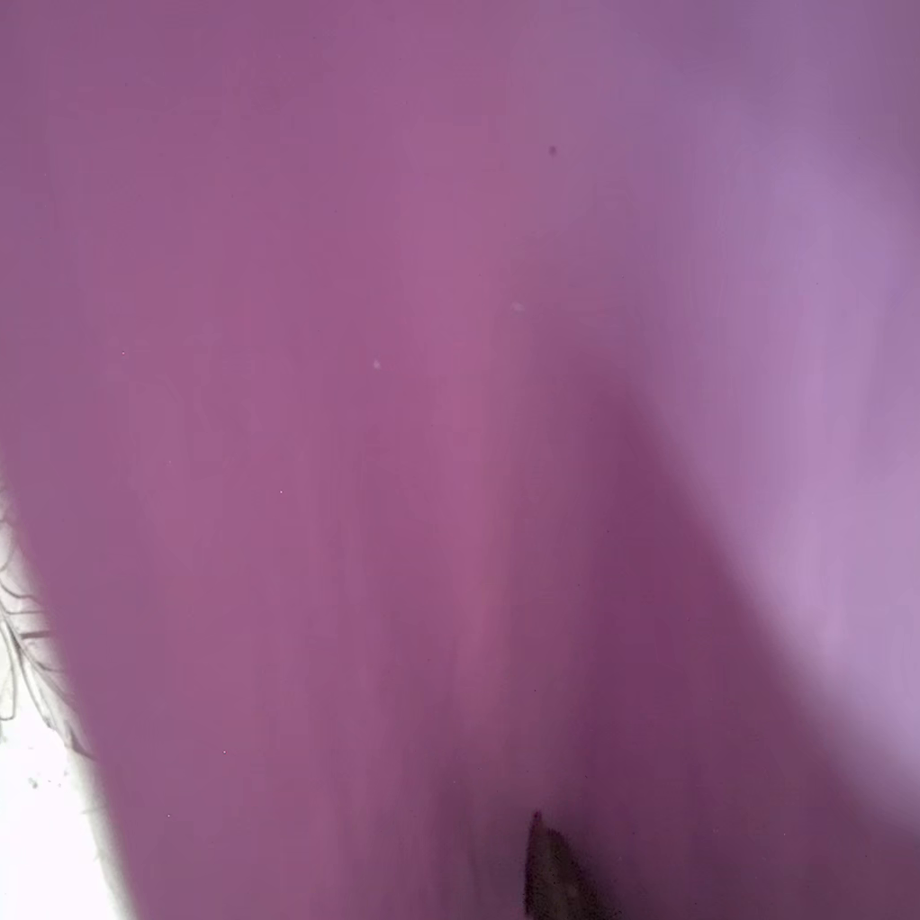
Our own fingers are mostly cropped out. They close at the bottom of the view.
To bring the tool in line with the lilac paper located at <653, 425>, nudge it right.
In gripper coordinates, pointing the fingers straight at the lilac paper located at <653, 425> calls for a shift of 1.3 in to the right and 2.4 in up.
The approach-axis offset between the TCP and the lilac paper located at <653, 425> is 0.8 in.
